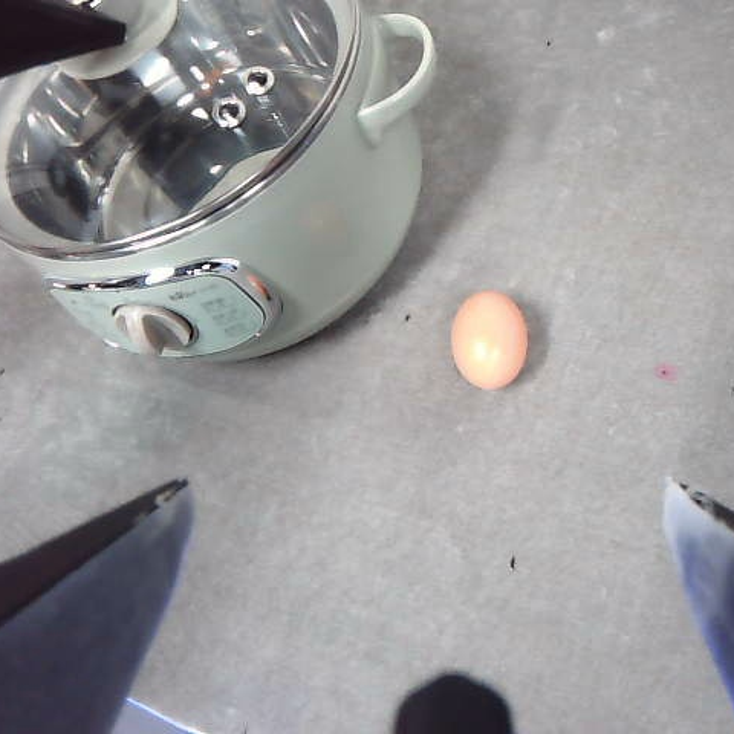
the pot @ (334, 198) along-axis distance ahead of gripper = 246 mm
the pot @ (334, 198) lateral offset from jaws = left by 56 mm
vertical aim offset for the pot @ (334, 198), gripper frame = up by 24 mm
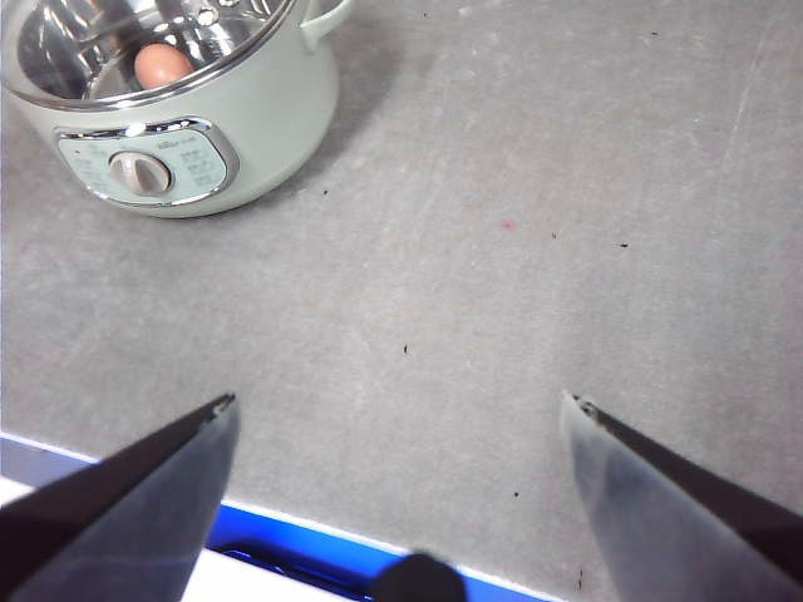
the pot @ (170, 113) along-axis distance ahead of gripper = 270 mm
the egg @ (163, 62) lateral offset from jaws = left by 196 mm
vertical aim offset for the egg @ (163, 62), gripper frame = up by 85 mm
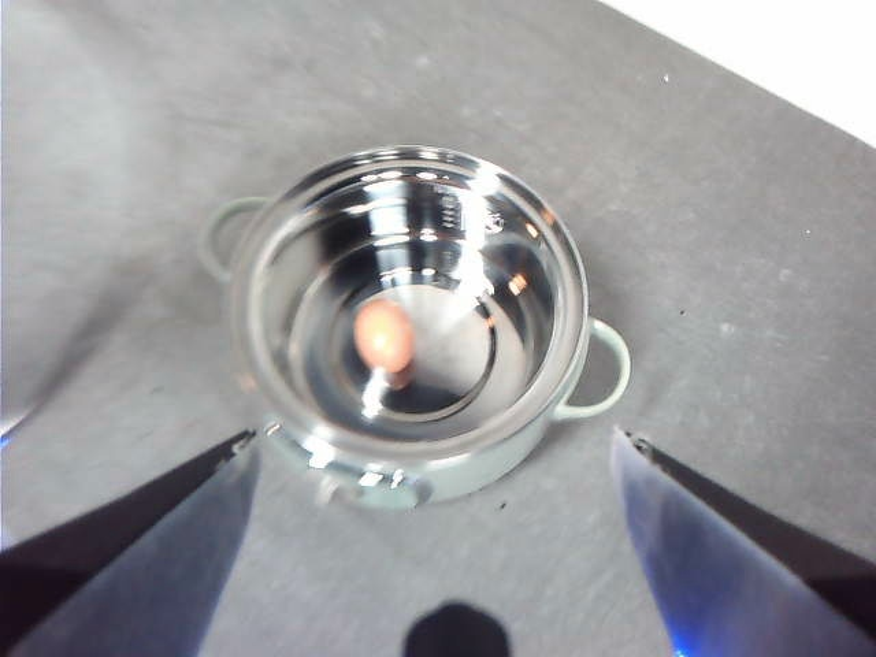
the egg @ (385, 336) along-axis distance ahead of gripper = 294 mm
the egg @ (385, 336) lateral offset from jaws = left by 45 mm
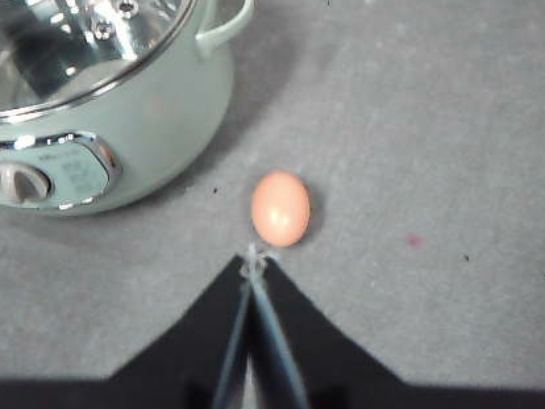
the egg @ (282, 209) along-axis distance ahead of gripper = 256 mm
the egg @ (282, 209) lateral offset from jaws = right by 18 mm
